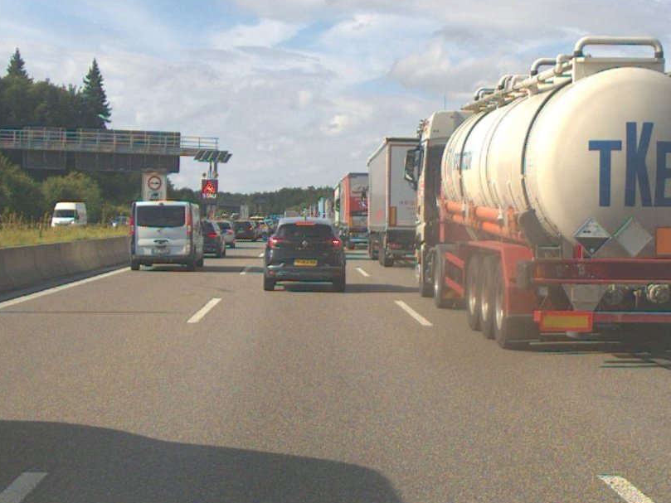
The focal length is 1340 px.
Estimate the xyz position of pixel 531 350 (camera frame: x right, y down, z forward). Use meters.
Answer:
(2.34, 1.13, 16.06)

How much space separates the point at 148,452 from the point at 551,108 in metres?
8.02

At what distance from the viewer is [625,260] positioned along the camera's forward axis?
14.3 metres

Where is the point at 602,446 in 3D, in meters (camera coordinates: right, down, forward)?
(1.85, 1.29, 9.32)

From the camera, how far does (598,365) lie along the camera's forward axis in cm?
1430

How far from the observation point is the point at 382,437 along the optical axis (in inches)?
379

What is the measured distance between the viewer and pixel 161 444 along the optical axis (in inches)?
363

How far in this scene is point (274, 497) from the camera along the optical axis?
24.6ft

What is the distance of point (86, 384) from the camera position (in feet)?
41.3

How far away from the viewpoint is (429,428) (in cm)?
995

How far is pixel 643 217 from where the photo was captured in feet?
47.7

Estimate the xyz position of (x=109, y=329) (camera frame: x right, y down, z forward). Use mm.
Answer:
(-3135, 1030, 18608)

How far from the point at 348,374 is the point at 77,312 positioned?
9.63m

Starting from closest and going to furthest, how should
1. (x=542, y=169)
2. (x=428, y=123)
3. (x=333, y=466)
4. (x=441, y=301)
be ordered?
(x=333, y=466), (x=542, y=169), (x=441, y=301), (x=428, y=123)

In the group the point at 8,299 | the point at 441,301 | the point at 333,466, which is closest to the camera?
the point at 333,466

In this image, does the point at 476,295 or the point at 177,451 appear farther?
the point at 476,295

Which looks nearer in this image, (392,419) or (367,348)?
(392,419)

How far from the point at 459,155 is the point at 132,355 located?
31.3ft

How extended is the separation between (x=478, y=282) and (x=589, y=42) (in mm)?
4790

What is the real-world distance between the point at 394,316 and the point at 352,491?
1395 centimetres

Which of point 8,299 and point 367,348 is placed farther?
point 8,299

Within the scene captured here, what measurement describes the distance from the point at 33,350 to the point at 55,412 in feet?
16.9

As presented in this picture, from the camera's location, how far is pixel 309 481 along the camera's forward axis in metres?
7.96
